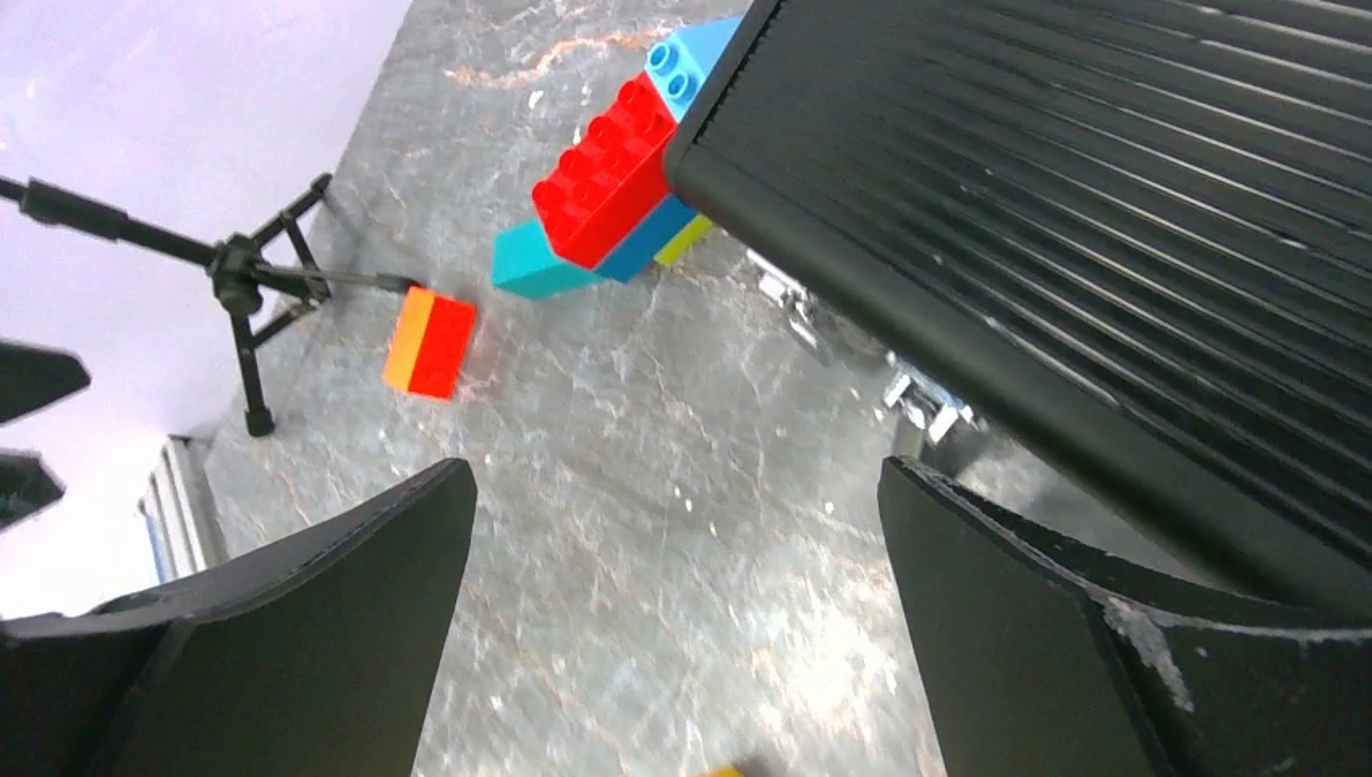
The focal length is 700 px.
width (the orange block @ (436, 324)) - 3.4 centimetres
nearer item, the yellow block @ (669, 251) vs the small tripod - the yellow block
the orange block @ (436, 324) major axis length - 4.9 centimetres
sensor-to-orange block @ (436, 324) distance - 34.2 centimetres
